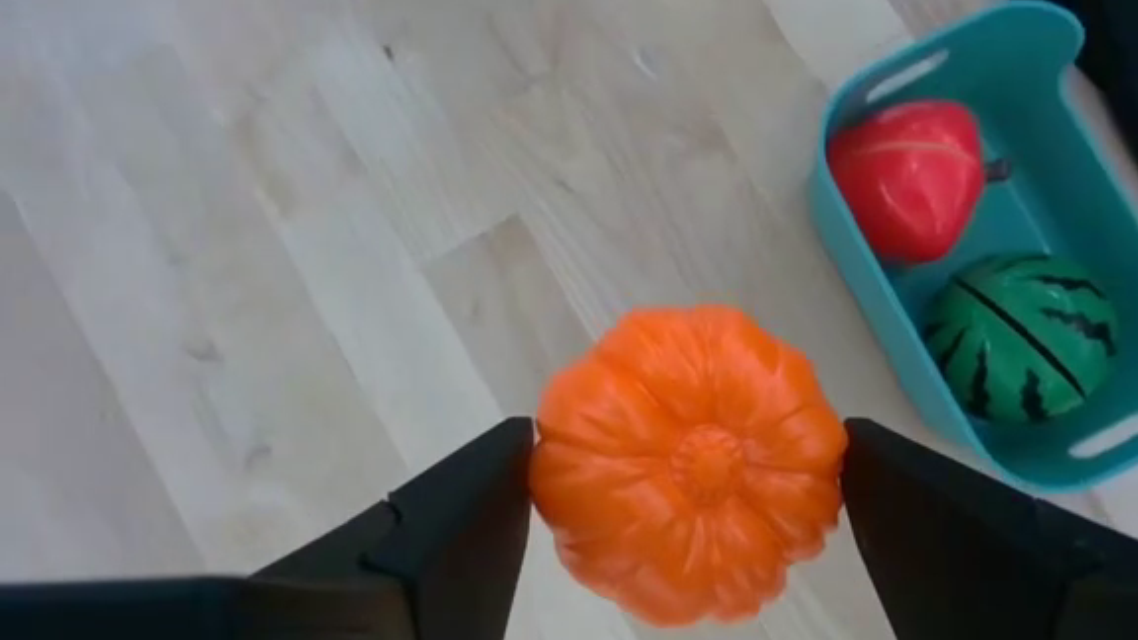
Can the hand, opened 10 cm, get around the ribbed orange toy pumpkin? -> Yep
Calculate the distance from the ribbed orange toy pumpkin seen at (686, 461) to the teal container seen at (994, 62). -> It's about 22.0 cm.
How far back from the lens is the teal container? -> About 23.2 cm from the camera.
